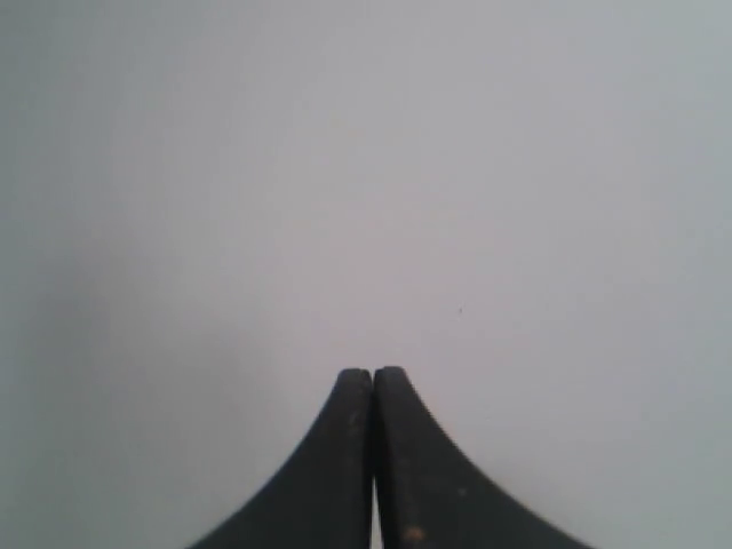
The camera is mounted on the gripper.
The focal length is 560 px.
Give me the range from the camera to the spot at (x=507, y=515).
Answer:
6.7 centimeters
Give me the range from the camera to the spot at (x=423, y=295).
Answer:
40.1 centimeters
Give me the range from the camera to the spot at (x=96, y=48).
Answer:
49.9 centimeters
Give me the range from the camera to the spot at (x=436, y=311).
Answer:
39.8 centimeters
